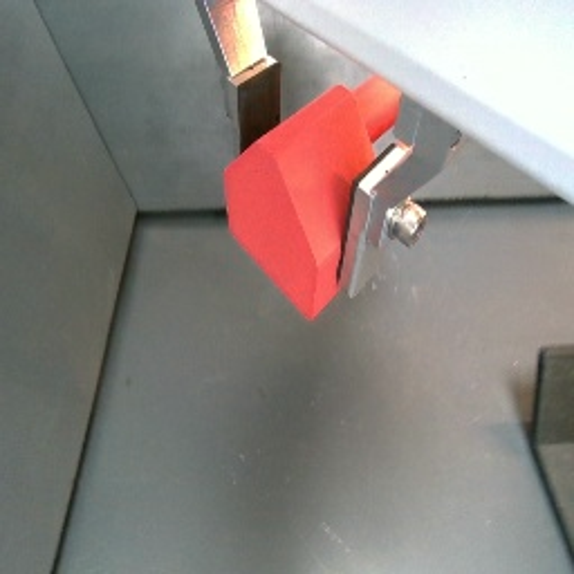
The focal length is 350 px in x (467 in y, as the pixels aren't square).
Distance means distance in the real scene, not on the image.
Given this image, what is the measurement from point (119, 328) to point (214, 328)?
0.063 meters

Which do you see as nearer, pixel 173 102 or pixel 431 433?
pixel 431 433

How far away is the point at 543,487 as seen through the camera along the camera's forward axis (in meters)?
0.186

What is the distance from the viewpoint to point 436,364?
221 millimetres

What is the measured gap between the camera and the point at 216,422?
0.204m

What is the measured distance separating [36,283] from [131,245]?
0.079 m

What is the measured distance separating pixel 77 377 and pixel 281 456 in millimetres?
121

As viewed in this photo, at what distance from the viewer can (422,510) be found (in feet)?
0.594

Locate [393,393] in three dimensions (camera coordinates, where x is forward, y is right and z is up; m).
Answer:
(0.212, 0.068, -0.047)

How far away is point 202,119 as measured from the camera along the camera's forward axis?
0.269 m

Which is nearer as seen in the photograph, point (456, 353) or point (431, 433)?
point (431, 433)

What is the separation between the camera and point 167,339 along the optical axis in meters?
0.230

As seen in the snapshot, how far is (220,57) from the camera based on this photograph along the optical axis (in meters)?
0.138

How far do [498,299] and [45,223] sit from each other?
30.0 centimetres

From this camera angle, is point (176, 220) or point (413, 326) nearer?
point (413, 326)

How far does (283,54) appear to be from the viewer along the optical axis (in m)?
0.266

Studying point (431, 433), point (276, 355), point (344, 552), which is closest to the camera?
point (344, 552)

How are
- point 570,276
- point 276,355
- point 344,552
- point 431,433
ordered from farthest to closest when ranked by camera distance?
point 570,276, point 276,355, point 431,433, point 344,552

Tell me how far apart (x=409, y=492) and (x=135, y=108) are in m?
0.270

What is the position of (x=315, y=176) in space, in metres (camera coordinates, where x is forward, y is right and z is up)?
(0.129, 0.013, 0.031)

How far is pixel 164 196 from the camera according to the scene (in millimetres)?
276

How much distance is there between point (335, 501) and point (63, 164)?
23.4cm

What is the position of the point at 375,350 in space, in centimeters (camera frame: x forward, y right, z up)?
(22.6, 6.1, -3.0)
